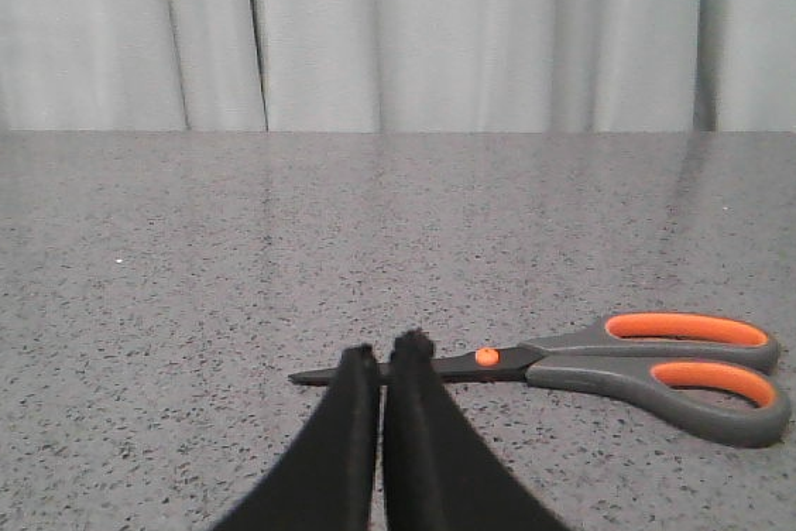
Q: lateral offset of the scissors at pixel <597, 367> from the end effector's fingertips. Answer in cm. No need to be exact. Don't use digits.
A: nine centimetres to the right
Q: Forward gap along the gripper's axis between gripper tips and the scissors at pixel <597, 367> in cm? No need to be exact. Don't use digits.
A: fourteen centimetres
